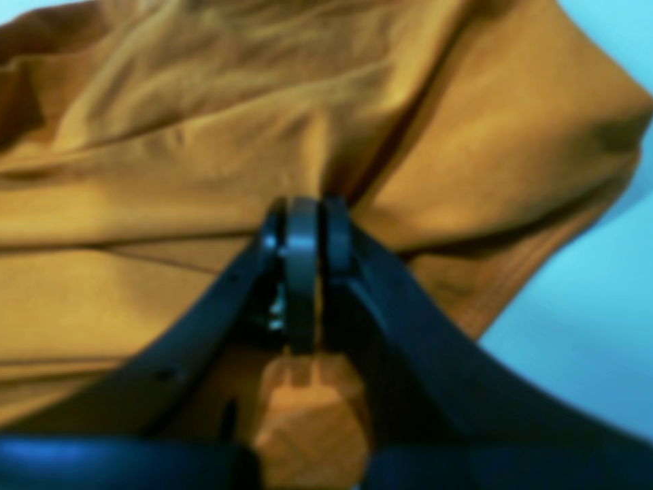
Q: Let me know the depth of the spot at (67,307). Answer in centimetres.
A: It's about 12.2 cm away.
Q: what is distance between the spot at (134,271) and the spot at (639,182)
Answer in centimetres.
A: Close to 16.5 cm.
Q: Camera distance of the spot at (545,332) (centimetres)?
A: That's 11.8 cm.
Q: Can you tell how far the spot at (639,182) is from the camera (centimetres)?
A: About 12.0 cm.
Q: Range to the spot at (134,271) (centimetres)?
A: The spot at (134,271) sits about 12.3 cm away.
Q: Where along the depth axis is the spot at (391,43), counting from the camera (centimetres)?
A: I'd estimate 12.2 cm.
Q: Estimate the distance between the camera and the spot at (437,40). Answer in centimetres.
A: Looks like 11.7 cm.
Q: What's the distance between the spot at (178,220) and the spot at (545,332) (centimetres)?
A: Somewhere around 12.2 cm.
